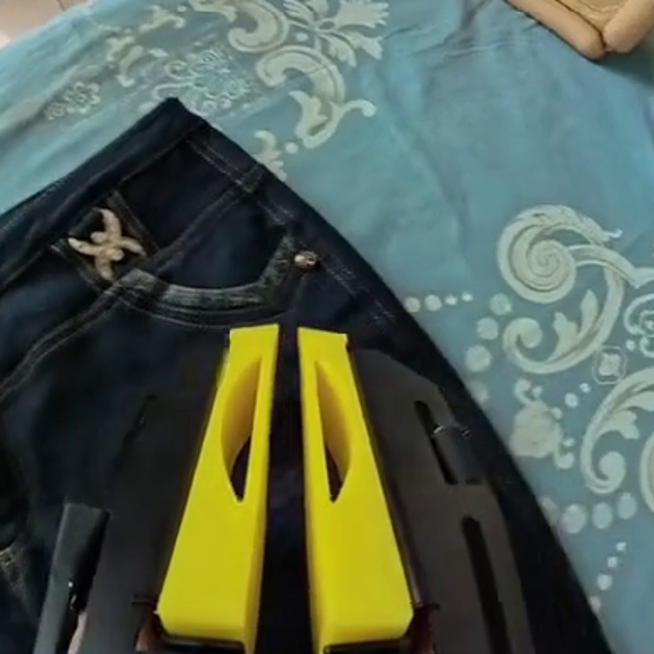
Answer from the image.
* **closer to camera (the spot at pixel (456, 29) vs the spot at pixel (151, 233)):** the spot at pixel (151, 233)
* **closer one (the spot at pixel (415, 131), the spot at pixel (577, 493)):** the spot at pixel (577, 493)
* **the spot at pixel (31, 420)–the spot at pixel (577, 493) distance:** 320 mm
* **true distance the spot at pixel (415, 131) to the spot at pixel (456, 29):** 143 mm
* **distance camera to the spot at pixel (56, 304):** 256 mm
